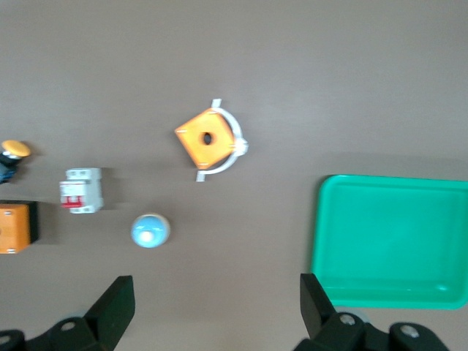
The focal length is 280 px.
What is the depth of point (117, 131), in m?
0.52
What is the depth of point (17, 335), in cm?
9.9
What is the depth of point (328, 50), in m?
0.51
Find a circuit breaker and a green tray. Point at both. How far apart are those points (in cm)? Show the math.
Circuit breaker: at (80, 191), depth ~ 46.3 cm
Green tray: at (390, 244), depth ~ 57.3 cm
Offset in the image plane ~ 58.3 cm
Depth offset = 57.3 - 46.3 = 11.0 cm
Straight-line distance = sqrt(offset in the image plane**2 + depth offset**2) = sqrt(58.3**2 + 11.0**2) = 59.3 cm
